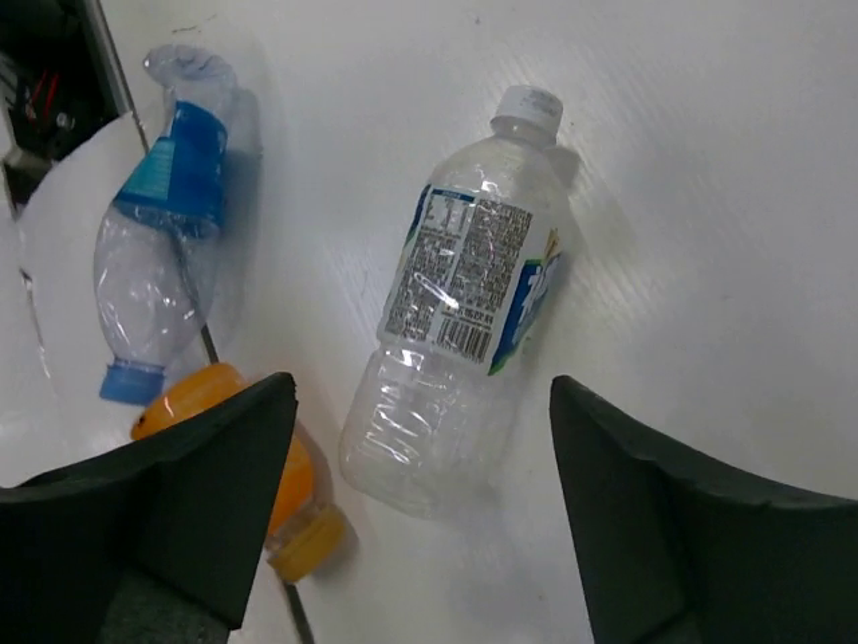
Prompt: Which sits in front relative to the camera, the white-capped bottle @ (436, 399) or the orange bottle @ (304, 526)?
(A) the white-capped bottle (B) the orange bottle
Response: (A) the white-capped bottle

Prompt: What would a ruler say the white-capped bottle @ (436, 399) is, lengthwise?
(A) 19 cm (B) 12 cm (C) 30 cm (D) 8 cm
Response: (A) 19 cm

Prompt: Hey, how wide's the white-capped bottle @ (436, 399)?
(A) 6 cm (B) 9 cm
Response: (A) 6 cm

